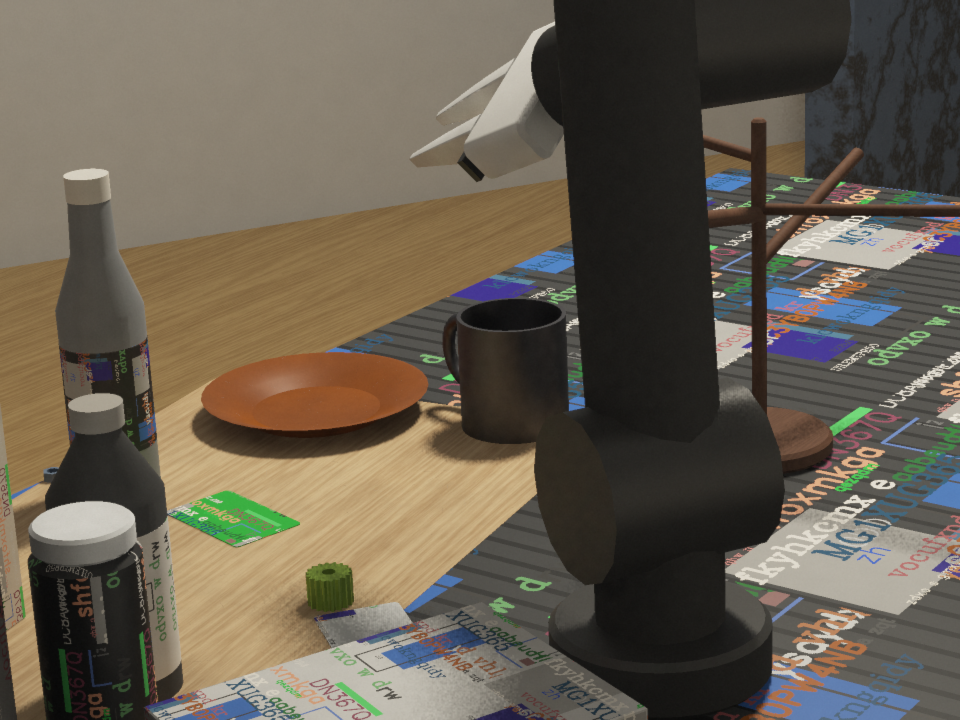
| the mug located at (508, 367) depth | 1.63 meters |
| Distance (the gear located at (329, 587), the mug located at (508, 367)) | 0.30 meters |
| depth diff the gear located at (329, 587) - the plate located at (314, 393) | -0.37 meters |
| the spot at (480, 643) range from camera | 1.21 meters |
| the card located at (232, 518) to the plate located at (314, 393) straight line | 0.24 meters |
